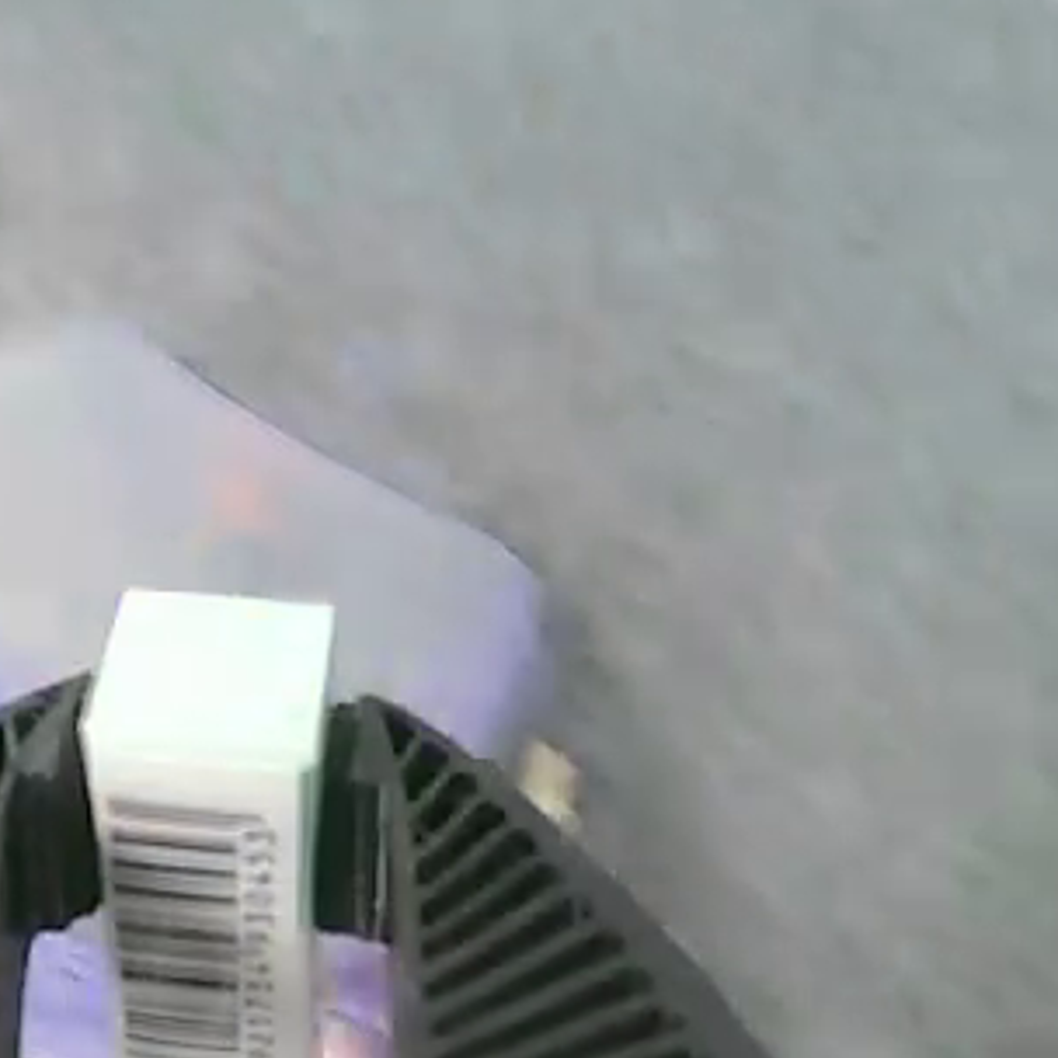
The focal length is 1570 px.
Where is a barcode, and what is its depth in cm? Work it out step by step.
Location: (203, 983)
Edges: (113, 936), (245, 936)
Apparent size = 245 - 113 = 132 px
Actual size ≈ 1.1 cm
Depth = focal length · actual size / apparent size = 1570 · 1.1 / 132 = 13.1 cm
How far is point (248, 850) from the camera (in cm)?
12.3
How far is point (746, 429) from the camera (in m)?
0.387
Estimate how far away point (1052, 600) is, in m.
0.359
